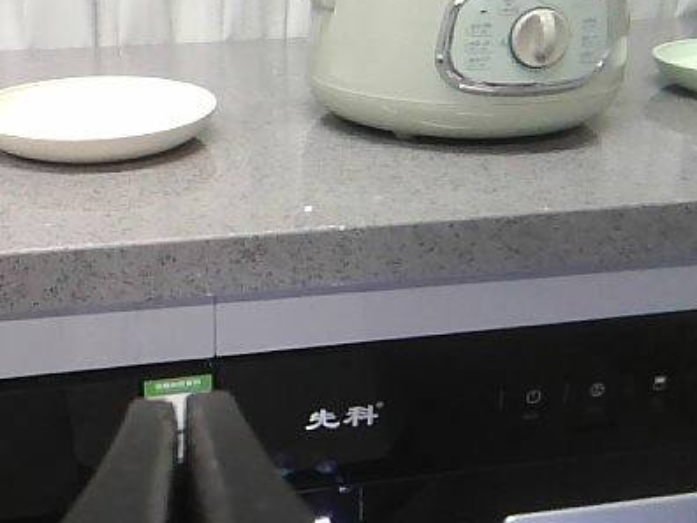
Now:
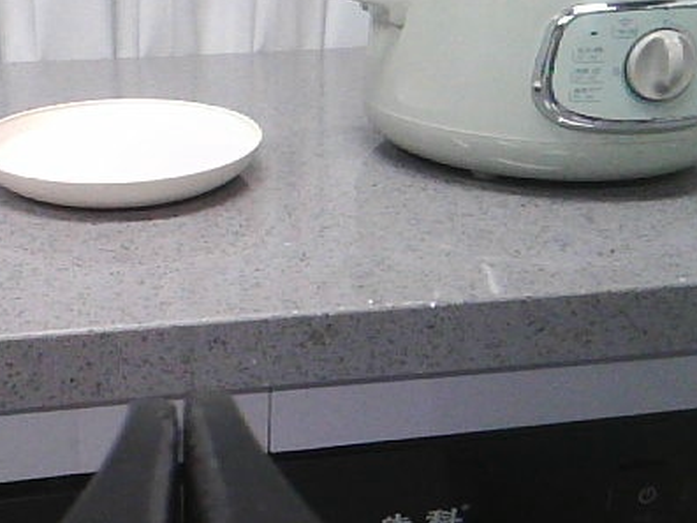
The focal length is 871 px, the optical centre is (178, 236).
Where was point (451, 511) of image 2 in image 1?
[368, 408]
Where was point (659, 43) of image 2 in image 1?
[536, 19]
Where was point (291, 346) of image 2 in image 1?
[228, 262]
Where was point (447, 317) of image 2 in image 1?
[354, 239]
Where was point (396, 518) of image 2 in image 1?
[322, 413]
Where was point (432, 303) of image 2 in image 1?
[341, 227]
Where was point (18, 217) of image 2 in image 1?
[8, 170]
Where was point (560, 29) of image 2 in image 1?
[456, 8]
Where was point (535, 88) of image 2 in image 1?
[439, 60]
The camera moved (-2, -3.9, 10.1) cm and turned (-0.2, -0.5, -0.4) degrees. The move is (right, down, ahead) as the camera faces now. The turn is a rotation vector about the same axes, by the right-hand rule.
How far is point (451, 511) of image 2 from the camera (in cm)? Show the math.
Same point in image 1: (368, 408)
Lens distortion: small
Without the rotation = (368, 408) rotated by (0.2, 0.5, 0.4) degrees = (375, 407)
Shift in y = 407 - 511 = -104 px
Pixels from centre = 407 - 236 = 171 px
Depth = (focal length * move down - pixels from centre * move ahead) / shift = (871 * (-3.9) - 171 * 10.1) / (-104) = (-3396.9 - 1727.1) / (-104) = -5124 / (-104) = 49.3 cm
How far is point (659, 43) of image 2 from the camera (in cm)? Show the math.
Same point in image 1: (536, 19)
Lens distortion: small
Without the rotation = (536, 19) rotated by (0.2, 0.5, 0.4) degrees = (547, 18)
Shift in x = 547 - 659 = -112 px
Pixels from centre = 547 - 178 = 369 px
Depth = (focal length * move right - pixels from centre * move ahead) / shift = (871 * (-2) - 369 * 10.1) / (-112) = (-1742 - 3726.9) / (-112) = -5468.9 / (-112) = 48.8 cm
